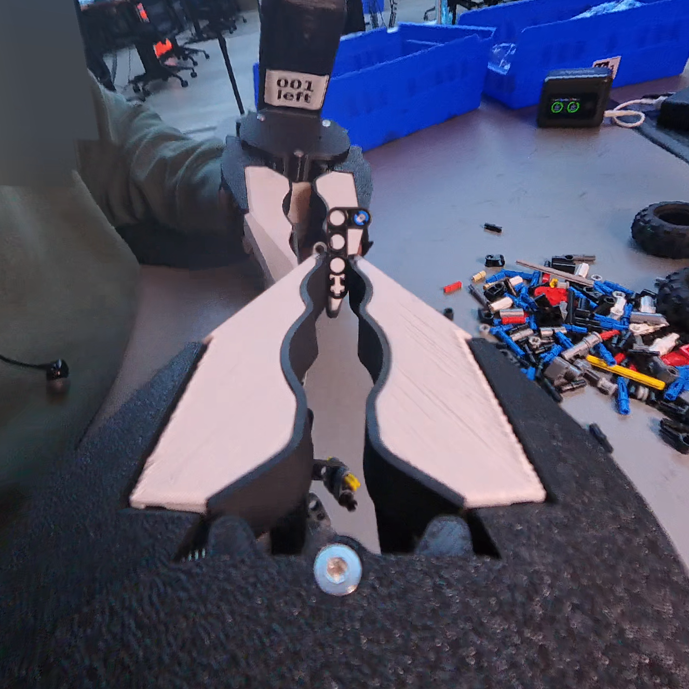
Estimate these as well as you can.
Work out how far the short black holed beam at x=337, y=234 is from the camera's viewpoint.
A: 26.6 cm
B: 13.8 cm
B
Depth of the surface at x=151, y=346 from the viewer?
A: 33.4 cm
B: 50.8 cm
A
Which object, the surface at x=637, y=413 or the surface at x=511, y=581, has more distance to the camera?
A: the surface at x=637, y=413
B: the surface at x=511, y=581
A
What's the range from the camera to the surface at x=511, y=174?
A: 27.5 cm
B: 44.6 cm
C: 16.9 cm
B
Quick one: depth of the surface at x=568, y=22?
A: 81.8 cm
B: 49.7 cm
C: 30.2 cm
B
What distance is the surface at x=22, y=207 from the camera at?
A: 29.1 cm
B: 41.2 cm
C: 58.2 cm
D: 82.3 cm
A
From the camera, how far is the surface at x=201, y=333?
A: 33.6 cm
B: 63.1 cm
A
